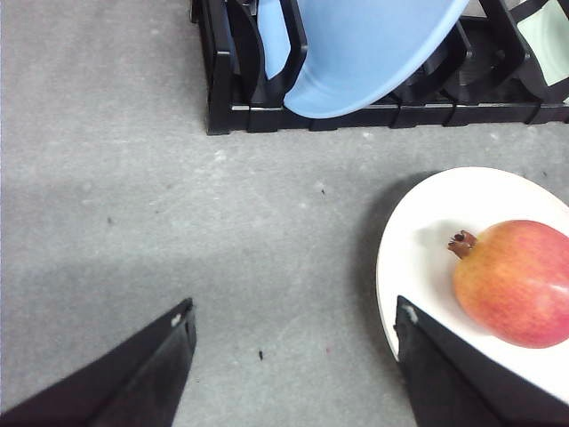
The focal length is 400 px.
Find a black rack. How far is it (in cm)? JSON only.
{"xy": [483, 76], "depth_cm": 36.2}
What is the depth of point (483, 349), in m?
0.283
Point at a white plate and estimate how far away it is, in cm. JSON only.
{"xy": [471, 199], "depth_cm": 32.5}
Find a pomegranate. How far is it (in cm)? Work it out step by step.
Pixel: (510, 279)
Endpoints: (508, 221), (508, 342)
Span in the image = 342 - 221 = 121 px
True span ≈ 7.3 cm
Distance from the camera = focal length * true span / span in the image = 400 * 7.3 / 121 = 24.1 cm
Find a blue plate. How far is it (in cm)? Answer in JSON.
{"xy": [368, 44], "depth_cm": 26.7}
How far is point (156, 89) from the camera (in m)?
0.302
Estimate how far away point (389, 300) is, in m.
0.268
